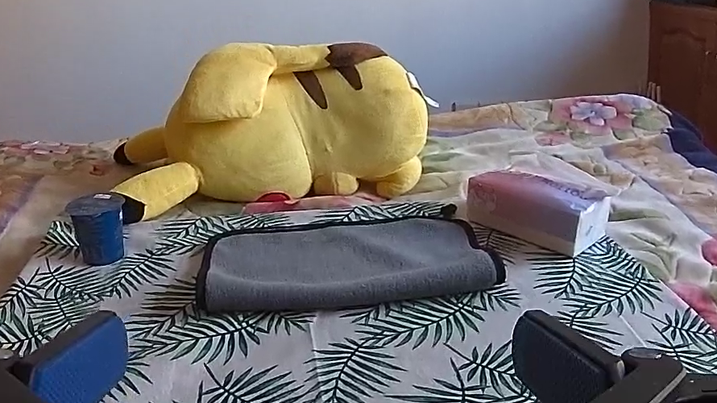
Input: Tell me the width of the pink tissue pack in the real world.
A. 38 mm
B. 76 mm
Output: B
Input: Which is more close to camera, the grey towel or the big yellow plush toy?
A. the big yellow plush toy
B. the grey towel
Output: B
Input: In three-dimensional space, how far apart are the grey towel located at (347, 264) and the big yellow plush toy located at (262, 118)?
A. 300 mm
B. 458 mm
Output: A
